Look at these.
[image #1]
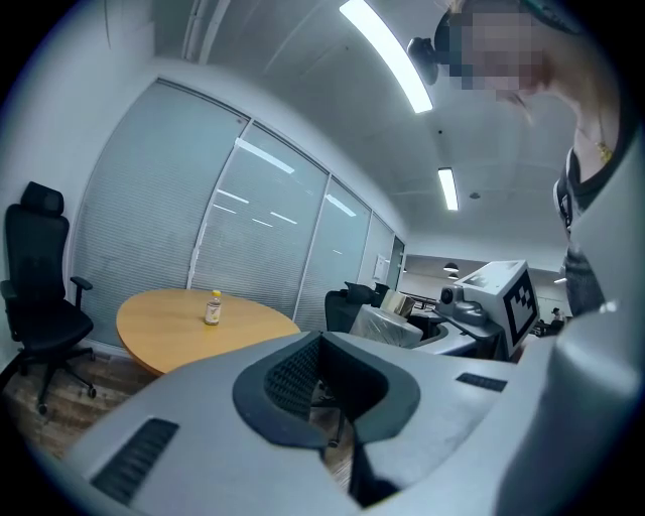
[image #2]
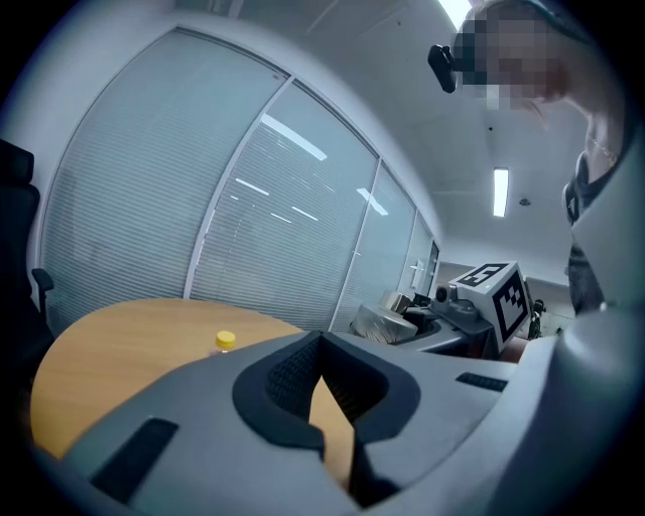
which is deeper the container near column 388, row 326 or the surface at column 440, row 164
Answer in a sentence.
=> Of the container near column 388, row 326 and the surface at column 440, row 164, the more distant from the viewpoint is the surface at column 440, row 164.
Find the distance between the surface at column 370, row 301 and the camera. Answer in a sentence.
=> In this image, the depth of the surface at column 370, row 301 is roughly 5.3ft.
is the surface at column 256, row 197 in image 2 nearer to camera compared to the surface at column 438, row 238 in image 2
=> Yes.
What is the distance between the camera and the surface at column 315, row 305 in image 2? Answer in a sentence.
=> The distance from the camera to the surface at column 315, row 305 in image 2 is 3.9ft.
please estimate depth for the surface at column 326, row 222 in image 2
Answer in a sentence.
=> The surface at column 326, row 222 in image 2 lies at roughly 3.7ft from the camera.
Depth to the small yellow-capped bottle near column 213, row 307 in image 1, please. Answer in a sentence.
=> The camera is separated from the small yellow-capped bottle near column 213, row 307 in image 1 by 2.0ft.
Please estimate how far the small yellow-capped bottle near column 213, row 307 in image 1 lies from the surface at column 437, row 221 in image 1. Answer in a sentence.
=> From the small yellow-capped bottle near column 213, row 307 in image 1 to the surface at column 437, row 221 in image 1 it is 15.4ft.
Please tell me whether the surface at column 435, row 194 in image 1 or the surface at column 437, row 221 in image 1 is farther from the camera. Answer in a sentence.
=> Depth comparison of the surface at column 435, row 194 in image 1 and the surface at column 437, row 221 in image 1: the farther is the surface at column 437, row 221 in image 1.
